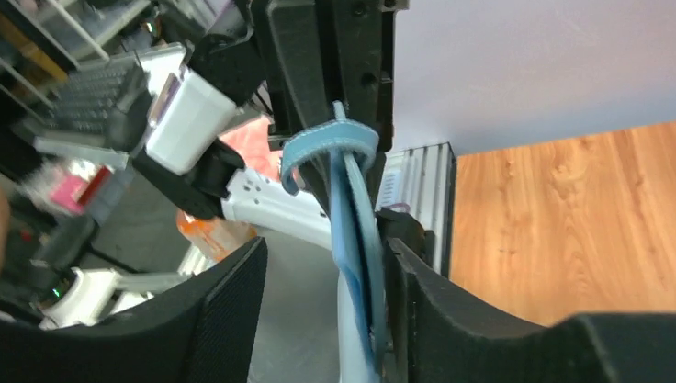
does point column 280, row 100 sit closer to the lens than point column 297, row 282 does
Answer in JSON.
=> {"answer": true}
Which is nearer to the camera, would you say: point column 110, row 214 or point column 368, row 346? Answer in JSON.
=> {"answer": "point column 368, row 346"}
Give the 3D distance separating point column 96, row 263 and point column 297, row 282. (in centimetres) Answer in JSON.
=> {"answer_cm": 184.2}
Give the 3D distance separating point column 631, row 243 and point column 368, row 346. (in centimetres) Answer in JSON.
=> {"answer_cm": 50.5}
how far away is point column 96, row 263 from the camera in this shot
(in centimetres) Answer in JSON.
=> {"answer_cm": 208.1}
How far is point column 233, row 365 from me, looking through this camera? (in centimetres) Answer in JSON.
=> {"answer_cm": 10.4}
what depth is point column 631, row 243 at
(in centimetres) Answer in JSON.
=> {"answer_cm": 49.2}
